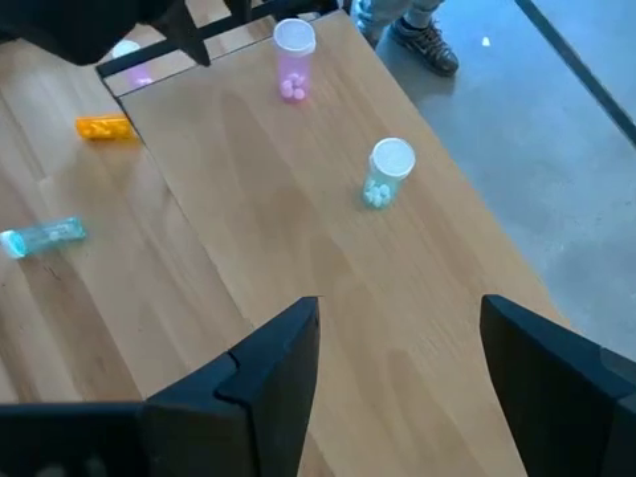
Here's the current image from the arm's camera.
Prompt: For this image, determine the depth of the spot at pixel column 448, row 111. I need it in millimetres. A rough figure will do. Format: JSON
Response: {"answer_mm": 1503}

Prompt: What's the distance to the spot at pixel column 477, row 317 from the camera position (millimetres)? A rough figure will do. Format: JSON
Response: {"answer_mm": 295}

Prompt: Estimate how far from the lens the spot at pixel column 186, row 370 is. I need it in millimetres. A rough figure will do. Format: JSON
Response: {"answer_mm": 415}

Prompt: the spot at pixel column 16, row 78 vs the spot at pixel column 410, row 383, which is further away
Format: JSON
Response: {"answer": "spot at pixel column 16, row 78"}

